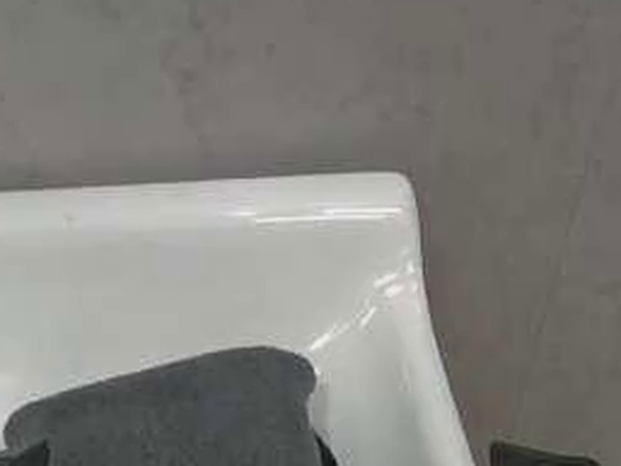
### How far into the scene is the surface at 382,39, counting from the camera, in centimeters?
Estimated at 32.1 cm.

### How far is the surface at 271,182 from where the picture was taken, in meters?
It's 0.348 m away.

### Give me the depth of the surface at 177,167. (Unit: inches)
That's 13.5 in.

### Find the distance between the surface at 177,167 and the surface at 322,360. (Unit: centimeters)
Somewhere around 8.8 cm.

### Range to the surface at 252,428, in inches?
It's roughly 11.6 in from the lens.

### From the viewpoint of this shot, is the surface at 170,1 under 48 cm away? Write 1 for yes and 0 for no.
1

